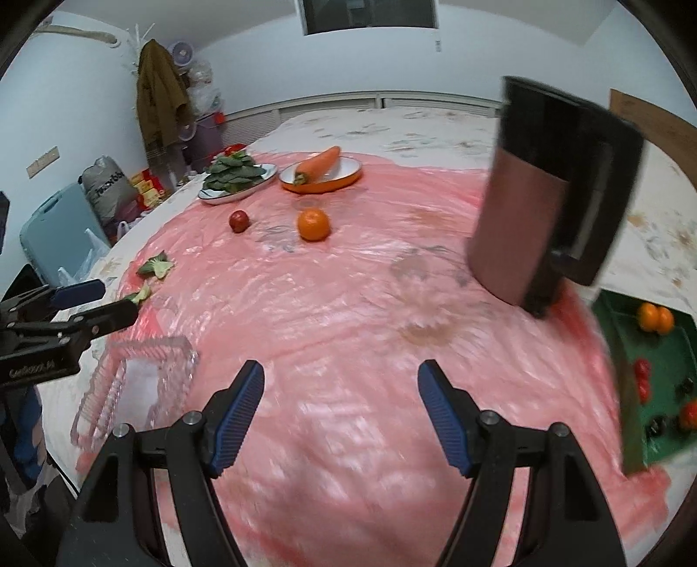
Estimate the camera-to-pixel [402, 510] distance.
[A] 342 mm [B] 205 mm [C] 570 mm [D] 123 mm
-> [D] 123 mm
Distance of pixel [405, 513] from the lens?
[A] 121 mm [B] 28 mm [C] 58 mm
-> [A] 121 mm
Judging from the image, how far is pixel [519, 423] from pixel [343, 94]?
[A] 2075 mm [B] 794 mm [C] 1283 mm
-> [A] 2075 mm
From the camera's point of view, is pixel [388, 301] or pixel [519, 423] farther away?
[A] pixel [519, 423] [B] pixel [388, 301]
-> [B] pixel [388, 301]
